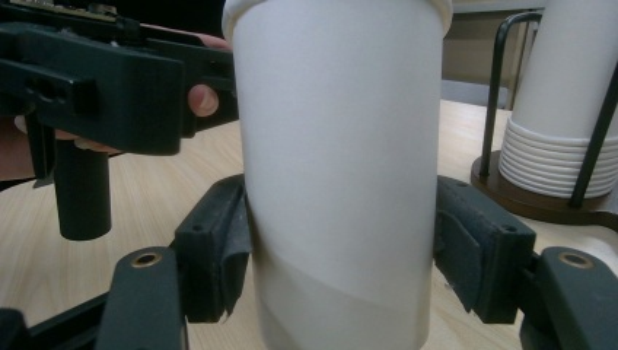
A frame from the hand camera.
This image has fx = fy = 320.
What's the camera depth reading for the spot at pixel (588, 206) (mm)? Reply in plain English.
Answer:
214 mm, roughly.
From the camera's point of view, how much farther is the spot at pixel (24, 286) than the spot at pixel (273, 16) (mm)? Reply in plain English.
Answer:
169 mm, approximately.
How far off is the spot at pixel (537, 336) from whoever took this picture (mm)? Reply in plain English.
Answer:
62 mm.
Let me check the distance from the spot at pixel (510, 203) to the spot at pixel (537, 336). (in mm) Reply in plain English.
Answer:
It comes to 203 mm.
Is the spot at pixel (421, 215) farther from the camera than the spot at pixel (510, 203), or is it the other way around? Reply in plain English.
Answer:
The spot at pixel (510, 203) is further.
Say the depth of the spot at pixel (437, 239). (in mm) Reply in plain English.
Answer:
That's 86 mm.
